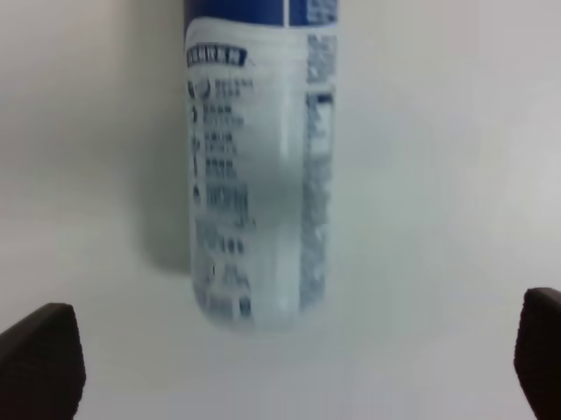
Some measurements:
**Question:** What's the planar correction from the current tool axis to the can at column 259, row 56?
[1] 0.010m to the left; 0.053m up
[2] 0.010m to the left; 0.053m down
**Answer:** [1]

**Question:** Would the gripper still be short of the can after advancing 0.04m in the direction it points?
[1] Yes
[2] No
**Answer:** [1]

